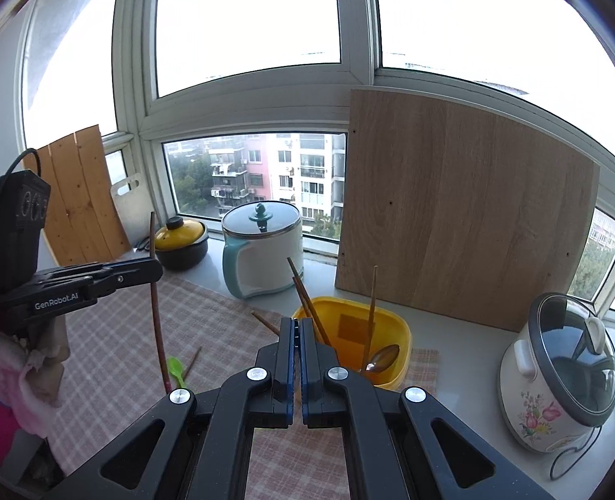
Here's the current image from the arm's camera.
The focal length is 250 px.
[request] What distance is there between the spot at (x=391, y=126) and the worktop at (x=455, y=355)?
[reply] Straight line: 427 mm.
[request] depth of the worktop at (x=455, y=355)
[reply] That's 373 mm.
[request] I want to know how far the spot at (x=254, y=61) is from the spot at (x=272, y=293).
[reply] Roughly 546 mm.
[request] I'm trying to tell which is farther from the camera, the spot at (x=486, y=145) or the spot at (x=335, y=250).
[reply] the spot at (x=335, y=250)
